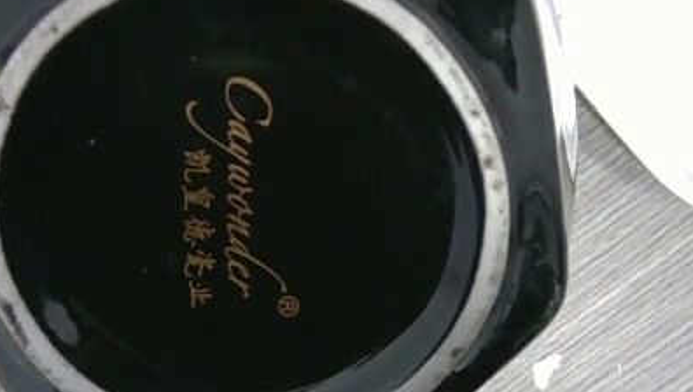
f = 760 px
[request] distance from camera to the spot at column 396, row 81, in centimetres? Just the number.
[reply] 7.3
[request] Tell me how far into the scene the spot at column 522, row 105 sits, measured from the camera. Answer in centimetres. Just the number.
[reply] 7.4
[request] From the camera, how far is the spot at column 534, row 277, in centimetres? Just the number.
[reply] 7.9
